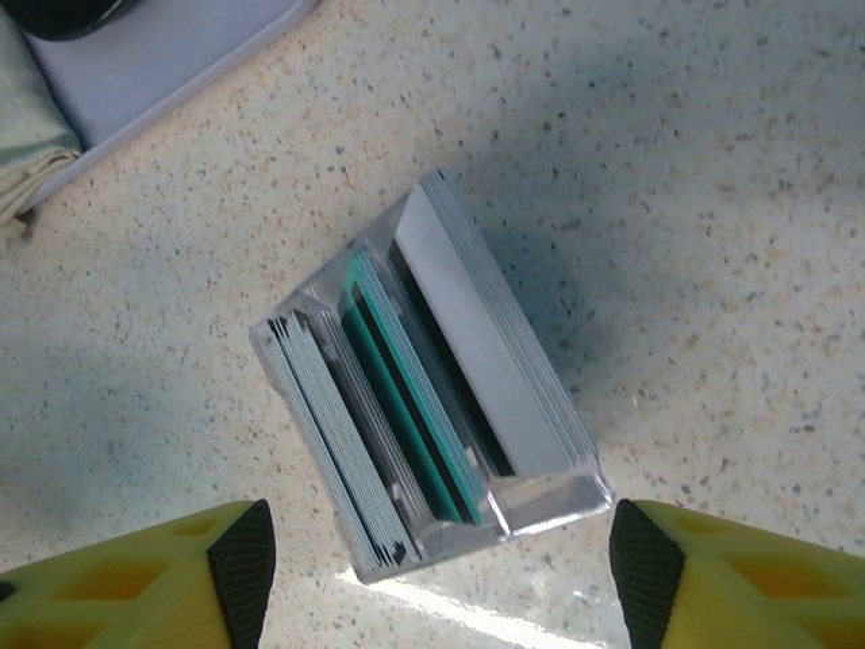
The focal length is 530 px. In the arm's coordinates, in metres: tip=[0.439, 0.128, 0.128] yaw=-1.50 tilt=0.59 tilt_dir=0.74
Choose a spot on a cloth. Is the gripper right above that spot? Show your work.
Cloth: pixel (37, 141)
Going straight down, the gripper lands at: (520, 454)
Gap right in the image: about -0.281 m
Gap up in the image: about 0.141 m
Image right, in the arm's axes = (cos(yaw), sin(yaw)) = (cos(-1.50), sin(-1.50)) = (0.071, -0.997)
Image up, in the arm's axes = (-sin(yaw), cos(yaw)) = (0.997, 0.071)
Move = gap right * image right + gap up * image up = -0.281 * (0.071, -0.997) + 0.141 * (0.997, 0.071) = (0.121, 0.290) m
Target = tip + move = (0.439, 0.128) + (0.121, 0.290) = (0.560, 0.418) m
Length of the move = sqrt(0.121^2 + 0.290^2) = 0.314 m
Lined up (within 0.02 m)? 0.314 >= 0.02, so no
